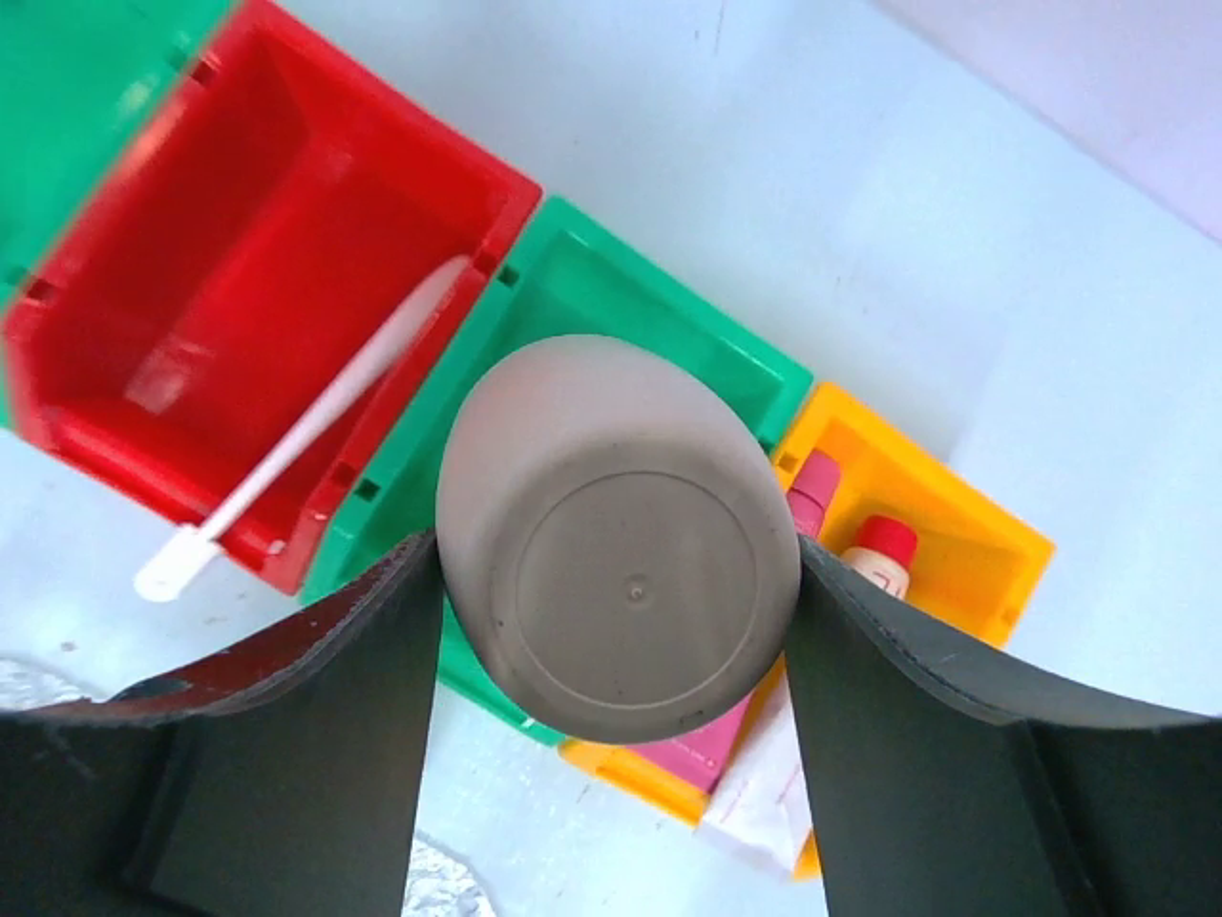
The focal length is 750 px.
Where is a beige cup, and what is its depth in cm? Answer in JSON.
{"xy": [621, 574], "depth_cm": 11.5}
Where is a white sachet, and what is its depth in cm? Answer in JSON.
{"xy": [764, 784], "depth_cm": 30.0}
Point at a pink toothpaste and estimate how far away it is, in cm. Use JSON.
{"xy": [810, 490], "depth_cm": 32.3}
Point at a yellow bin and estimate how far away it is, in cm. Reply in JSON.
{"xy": [965, 545], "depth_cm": 32.0}
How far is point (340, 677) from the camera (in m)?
0.08
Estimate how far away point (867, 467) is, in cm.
30.2
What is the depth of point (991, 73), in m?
0.38
